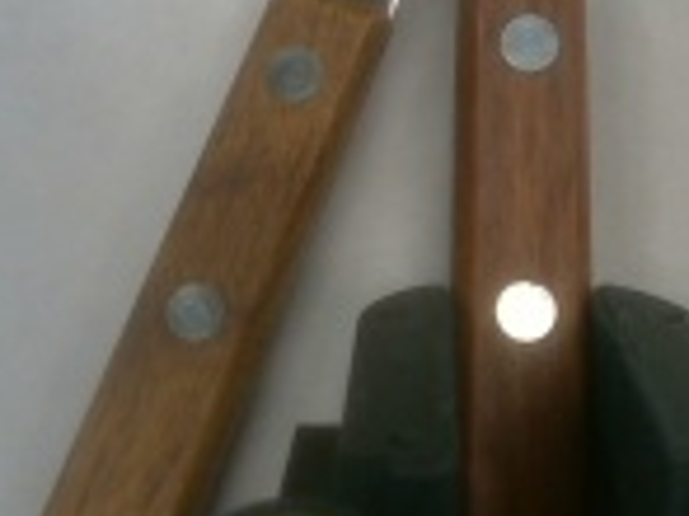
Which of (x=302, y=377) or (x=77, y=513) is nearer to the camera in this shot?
(x=77, y=513)

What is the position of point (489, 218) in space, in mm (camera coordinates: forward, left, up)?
(89, -13, 3)

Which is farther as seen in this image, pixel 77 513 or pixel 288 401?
pixel 288 401

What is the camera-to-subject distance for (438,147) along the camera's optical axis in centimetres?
11.9

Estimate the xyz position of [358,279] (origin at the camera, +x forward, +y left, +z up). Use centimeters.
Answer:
(11.7, -0.2, -0.3)

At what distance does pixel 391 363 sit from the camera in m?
0.083

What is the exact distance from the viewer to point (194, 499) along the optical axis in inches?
3.57

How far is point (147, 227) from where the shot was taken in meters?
0.122

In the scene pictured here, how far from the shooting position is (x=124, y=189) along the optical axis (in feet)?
0.403

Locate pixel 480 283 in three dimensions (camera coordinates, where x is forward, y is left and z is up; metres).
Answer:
(0.088, -0.012, -0.002)

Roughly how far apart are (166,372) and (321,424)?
1.9 centimetres

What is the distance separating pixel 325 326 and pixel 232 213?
28 millimetres

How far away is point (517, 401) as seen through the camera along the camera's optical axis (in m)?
0.085

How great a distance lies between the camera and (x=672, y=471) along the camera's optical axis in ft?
0.218

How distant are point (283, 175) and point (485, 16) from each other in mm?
24

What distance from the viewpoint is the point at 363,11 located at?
0.311 ft

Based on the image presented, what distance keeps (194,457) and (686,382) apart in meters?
0.042

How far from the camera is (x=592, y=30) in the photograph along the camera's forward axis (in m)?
0.118

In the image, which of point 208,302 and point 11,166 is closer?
point 208,302

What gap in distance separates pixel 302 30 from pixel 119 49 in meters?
0.037
